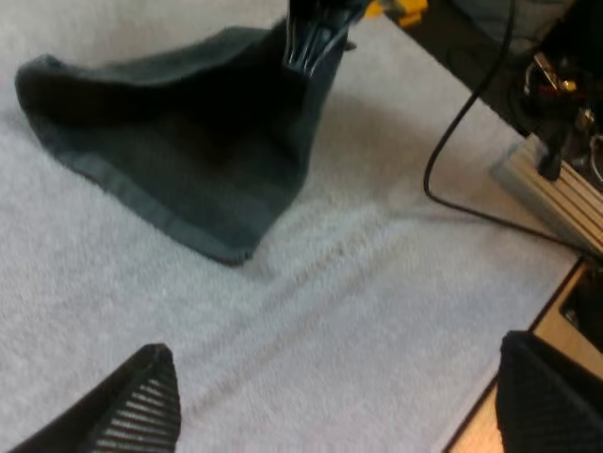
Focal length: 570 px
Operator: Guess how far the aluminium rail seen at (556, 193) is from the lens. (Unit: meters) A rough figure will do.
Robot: Approximately 0.60 m.
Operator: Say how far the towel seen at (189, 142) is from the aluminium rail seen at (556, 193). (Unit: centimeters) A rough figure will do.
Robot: Approximately 38 cm.
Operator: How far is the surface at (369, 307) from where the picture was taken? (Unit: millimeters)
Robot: Approximately 466 mm.
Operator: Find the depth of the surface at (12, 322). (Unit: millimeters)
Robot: Approximately 363 mm.
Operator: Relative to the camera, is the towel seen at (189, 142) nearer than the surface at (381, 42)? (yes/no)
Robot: Yes.
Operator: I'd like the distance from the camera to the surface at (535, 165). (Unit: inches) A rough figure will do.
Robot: Approximately 24 in.
